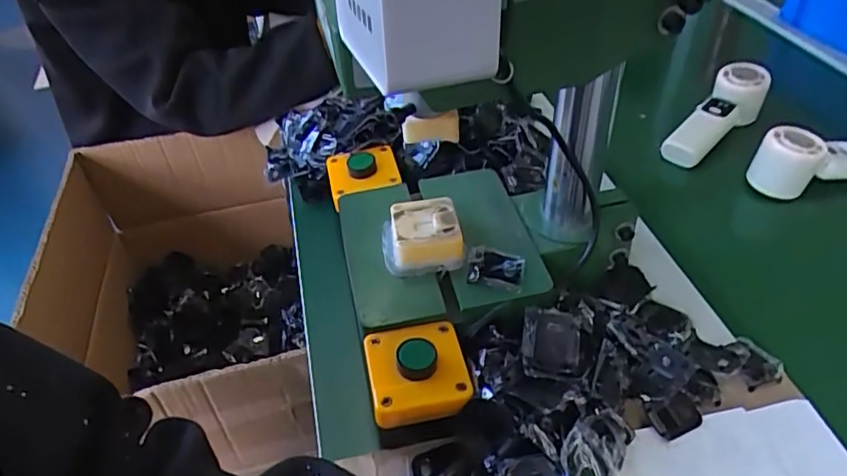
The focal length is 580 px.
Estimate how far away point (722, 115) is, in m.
0.651
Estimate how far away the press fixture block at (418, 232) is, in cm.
48.8
